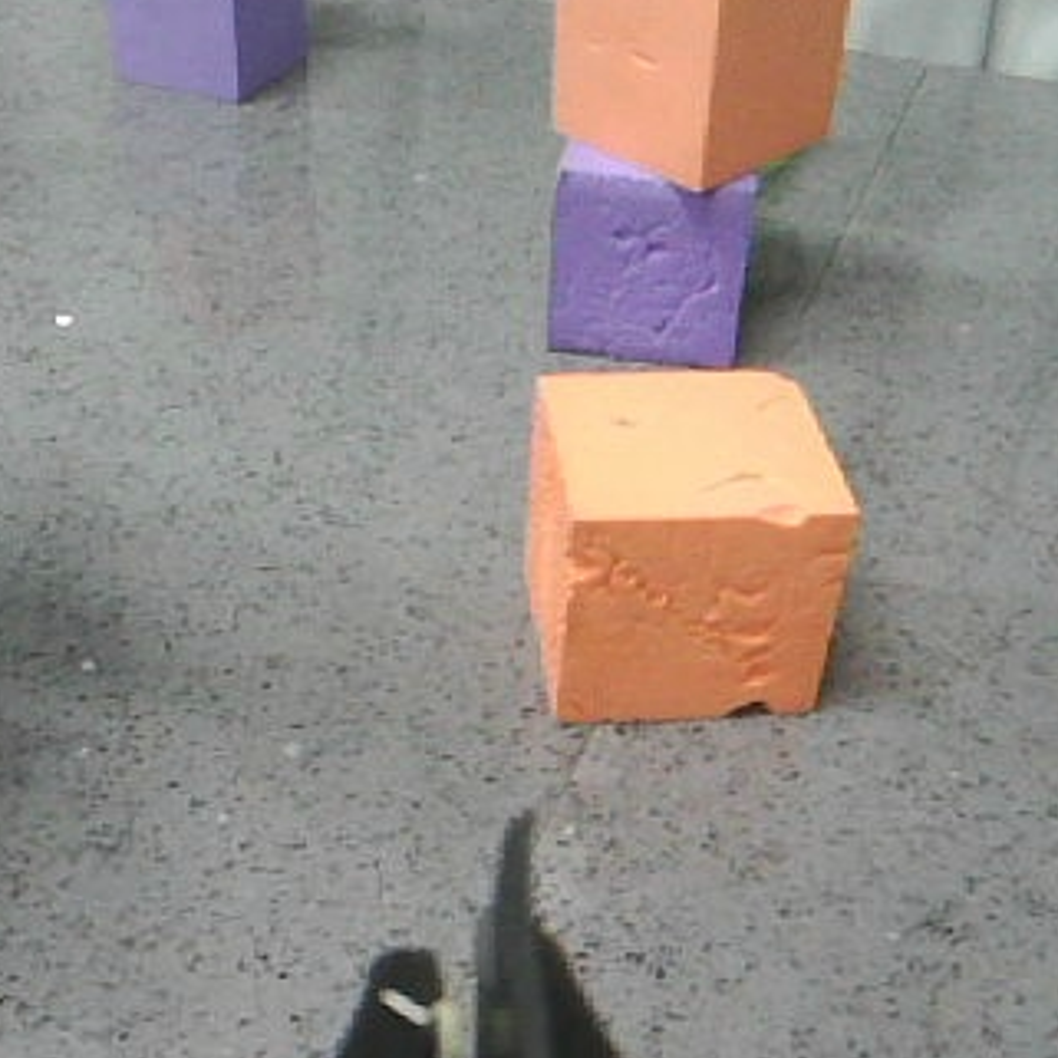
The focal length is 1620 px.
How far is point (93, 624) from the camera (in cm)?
40.6
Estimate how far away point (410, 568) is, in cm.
42.6
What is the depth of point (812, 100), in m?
0.48
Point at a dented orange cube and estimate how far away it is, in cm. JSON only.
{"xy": [697, 515], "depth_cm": 34.5}
